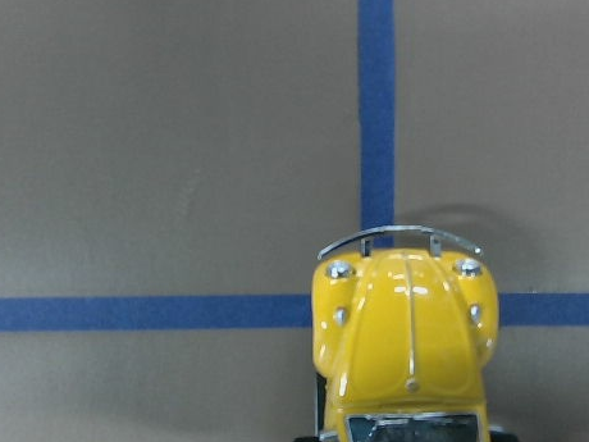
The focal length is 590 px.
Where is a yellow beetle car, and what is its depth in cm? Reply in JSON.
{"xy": [406, 317], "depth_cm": 14.4}
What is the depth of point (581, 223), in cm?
18.0
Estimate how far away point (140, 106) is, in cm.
17.4
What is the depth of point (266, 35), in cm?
17.4
